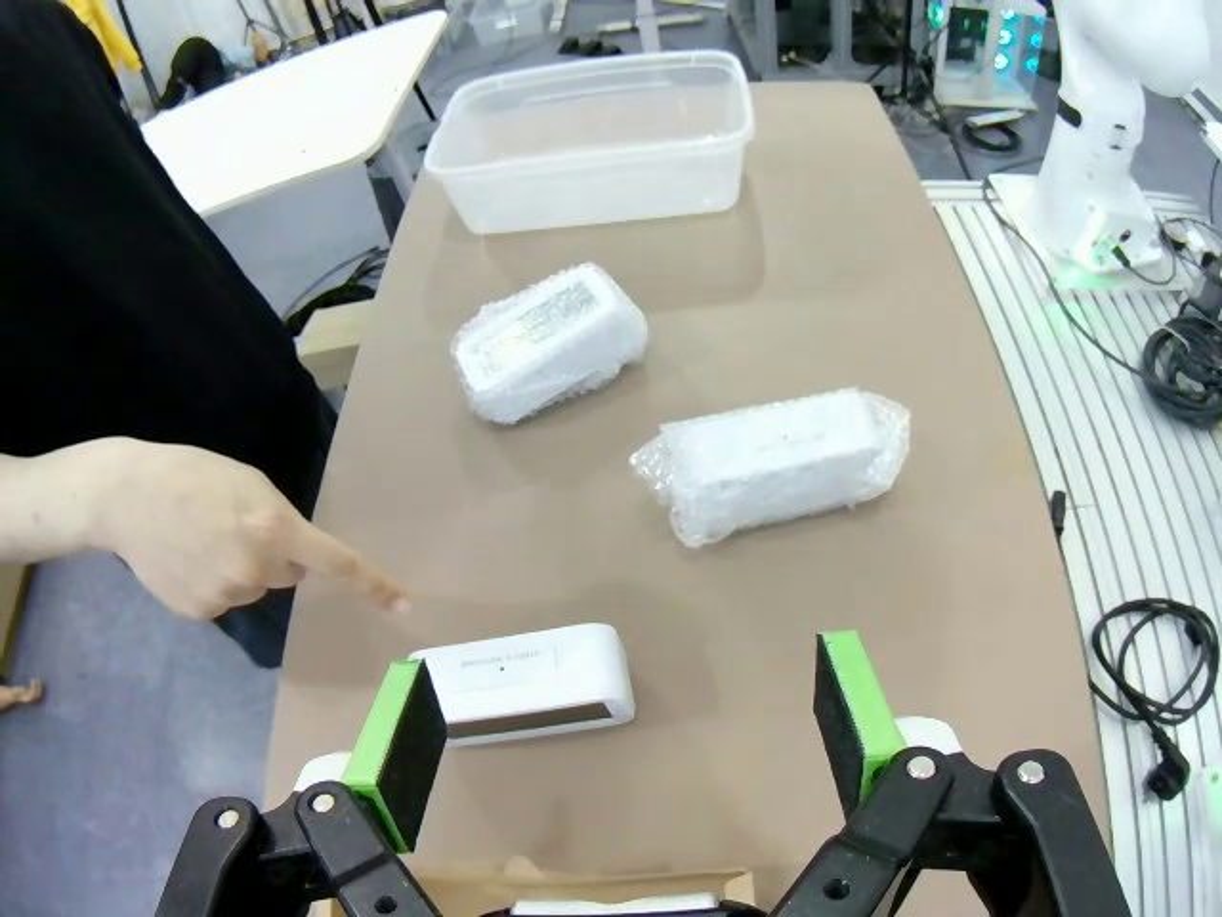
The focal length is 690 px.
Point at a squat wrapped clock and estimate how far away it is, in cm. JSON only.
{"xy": [548, 341], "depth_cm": 53.3}
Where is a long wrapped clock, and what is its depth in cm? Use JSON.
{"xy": [772, 459], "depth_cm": 43.2}
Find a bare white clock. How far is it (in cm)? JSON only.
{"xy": [522, 681], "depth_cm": 38.6}
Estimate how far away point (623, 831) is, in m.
0.40
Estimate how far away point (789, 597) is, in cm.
46.3
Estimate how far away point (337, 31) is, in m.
2.70
